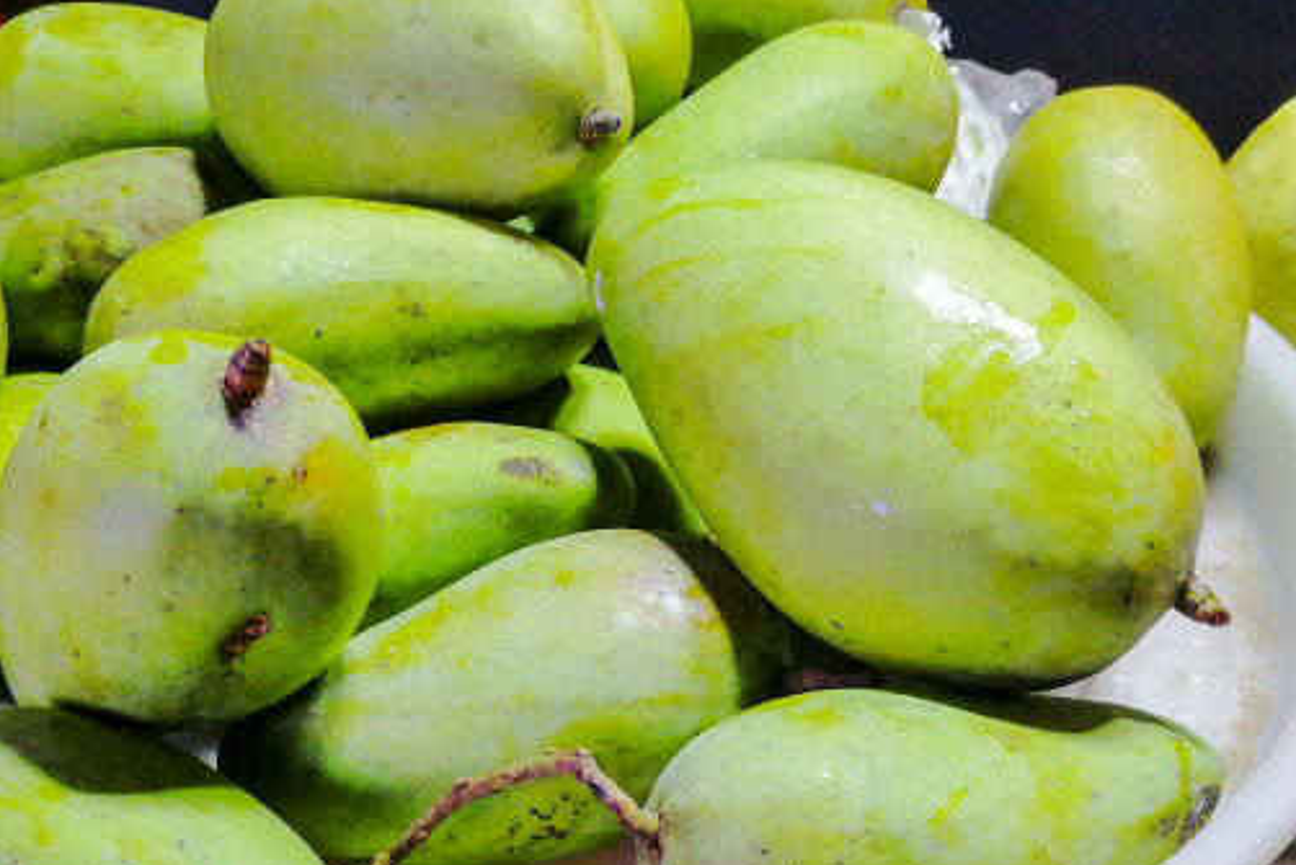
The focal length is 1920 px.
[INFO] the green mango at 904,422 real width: 8 cm.
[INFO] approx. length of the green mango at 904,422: 13 cm.
